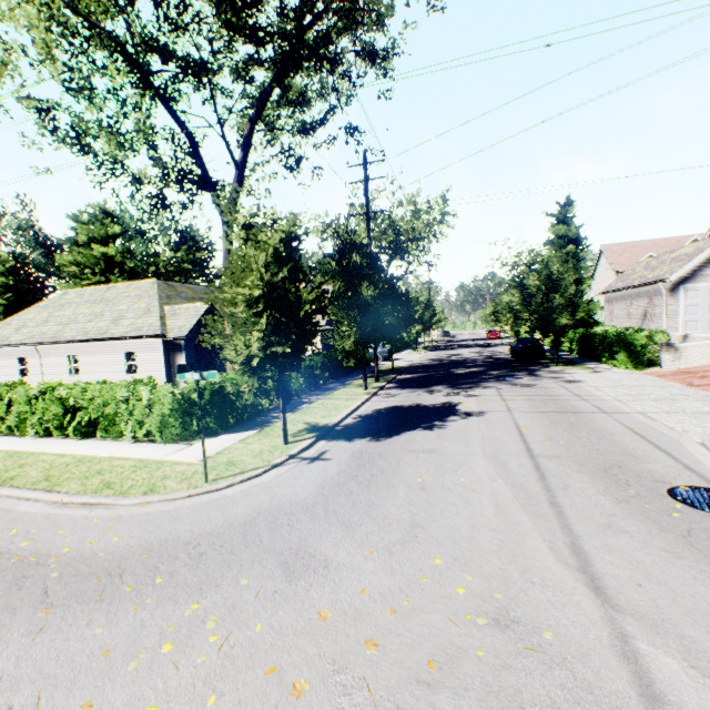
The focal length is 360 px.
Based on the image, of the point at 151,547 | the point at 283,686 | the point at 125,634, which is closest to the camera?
the point at 283,686

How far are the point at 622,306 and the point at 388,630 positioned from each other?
105ft

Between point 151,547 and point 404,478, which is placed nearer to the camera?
point 151,547

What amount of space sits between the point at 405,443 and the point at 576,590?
550 centimetres

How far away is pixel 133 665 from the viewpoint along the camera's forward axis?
334 cm

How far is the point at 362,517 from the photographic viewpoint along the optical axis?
5.73 metres

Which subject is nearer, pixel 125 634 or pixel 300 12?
pixel 125 634

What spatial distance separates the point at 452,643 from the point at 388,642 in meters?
0.60

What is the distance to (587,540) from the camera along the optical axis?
15.7 ft

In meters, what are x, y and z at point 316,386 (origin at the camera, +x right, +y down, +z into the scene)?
(-1.98, 1.63, 18.34)

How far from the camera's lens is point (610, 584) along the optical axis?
3996mm

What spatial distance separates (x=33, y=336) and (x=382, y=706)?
32.4 meters

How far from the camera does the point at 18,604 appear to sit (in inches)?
167

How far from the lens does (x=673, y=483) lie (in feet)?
20.6

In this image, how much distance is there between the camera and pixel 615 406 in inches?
454

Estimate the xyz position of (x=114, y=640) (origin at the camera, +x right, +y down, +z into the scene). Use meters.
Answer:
(-2.46, 2.93, 3.64)

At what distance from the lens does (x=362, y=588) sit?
13.6 ft

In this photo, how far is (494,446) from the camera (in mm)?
8625

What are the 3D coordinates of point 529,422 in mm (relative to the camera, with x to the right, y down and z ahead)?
(5145, 1976, 10453)

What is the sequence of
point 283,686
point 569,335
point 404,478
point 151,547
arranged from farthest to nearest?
point 569,335 → point 404,478 → point 151,547 → point 283,686

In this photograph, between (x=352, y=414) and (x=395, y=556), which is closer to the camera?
(x=395, y=556)

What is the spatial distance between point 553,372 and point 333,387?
39.8 ft

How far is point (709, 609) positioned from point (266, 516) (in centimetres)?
558
